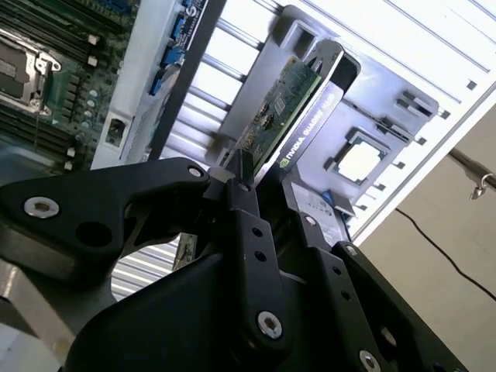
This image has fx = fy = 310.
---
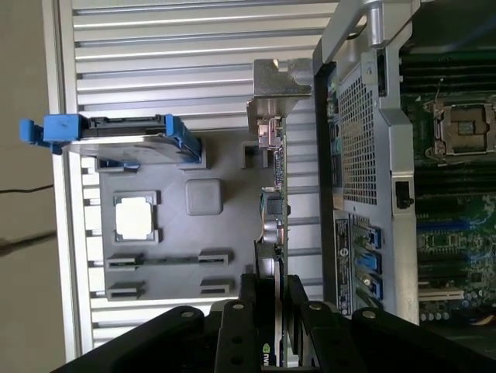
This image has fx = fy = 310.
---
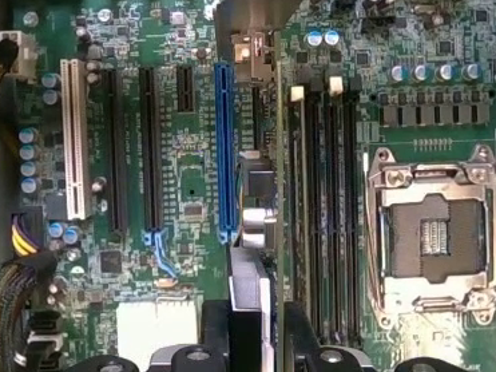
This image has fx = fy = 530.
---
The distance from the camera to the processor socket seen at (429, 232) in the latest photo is 0.30 m.
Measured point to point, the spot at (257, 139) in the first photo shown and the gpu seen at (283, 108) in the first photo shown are 0.02 m apart.
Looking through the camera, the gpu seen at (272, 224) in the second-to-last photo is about 0.17 m away.
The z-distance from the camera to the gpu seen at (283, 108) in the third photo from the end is 0.13 m.
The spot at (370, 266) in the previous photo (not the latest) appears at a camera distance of 0.25 m.
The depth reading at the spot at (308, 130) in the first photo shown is 0.13 m.
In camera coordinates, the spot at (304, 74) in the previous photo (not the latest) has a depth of 0.38 m.
